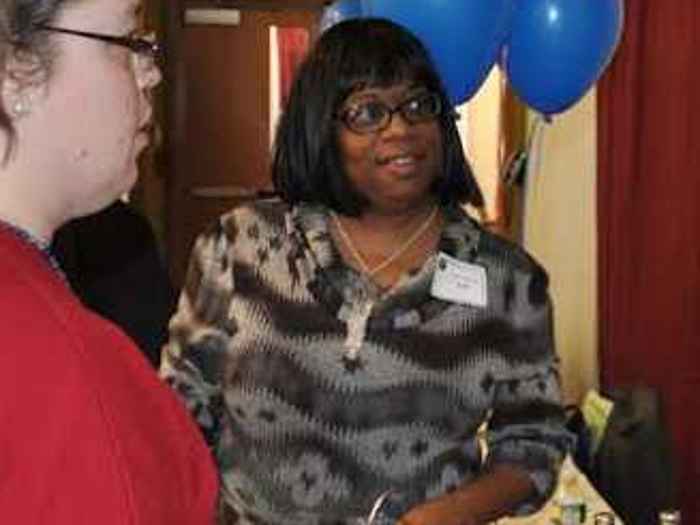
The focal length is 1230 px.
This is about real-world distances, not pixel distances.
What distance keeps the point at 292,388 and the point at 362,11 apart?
156cm

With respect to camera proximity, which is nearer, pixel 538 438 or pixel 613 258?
pixel 538 438

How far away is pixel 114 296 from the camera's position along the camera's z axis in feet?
8.94

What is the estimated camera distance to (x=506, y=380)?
1.87 metres

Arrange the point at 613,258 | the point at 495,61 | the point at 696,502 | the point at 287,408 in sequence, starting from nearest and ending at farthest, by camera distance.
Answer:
the point at 287,408 < the point at 495,61 < the point at 696,502 < the point at 613,258

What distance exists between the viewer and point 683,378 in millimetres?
3844

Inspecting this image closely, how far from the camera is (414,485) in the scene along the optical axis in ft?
5.89

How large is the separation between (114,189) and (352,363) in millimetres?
924

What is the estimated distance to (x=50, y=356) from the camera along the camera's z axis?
30.0 inches

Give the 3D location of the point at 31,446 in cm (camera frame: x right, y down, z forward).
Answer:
(-19, 11, 74)

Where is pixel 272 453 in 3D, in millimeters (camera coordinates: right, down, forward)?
(-113, 282, 1821)

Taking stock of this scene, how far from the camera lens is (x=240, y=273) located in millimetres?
1915

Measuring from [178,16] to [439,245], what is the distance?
479 cm

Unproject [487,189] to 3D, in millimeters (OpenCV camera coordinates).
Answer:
(757, -400, 6763)

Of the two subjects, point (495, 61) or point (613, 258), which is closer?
point (495, 61)

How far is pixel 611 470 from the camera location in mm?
3289

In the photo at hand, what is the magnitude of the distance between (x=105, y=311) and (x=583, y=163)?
9.23ft

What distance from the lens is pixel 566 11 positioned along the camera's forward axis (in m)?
2.98

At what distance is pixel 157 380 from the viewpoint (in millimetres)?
863

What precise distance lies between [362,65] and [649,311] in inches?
97.2

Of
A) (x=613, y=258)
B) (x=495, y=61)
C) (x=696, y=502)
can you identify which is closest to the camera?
(x=495, y=61)

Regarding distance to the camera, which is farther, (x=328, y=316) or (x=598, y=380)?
(x=598, y=380)

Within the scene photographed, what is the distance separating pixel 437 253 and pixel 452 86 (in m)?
1.07
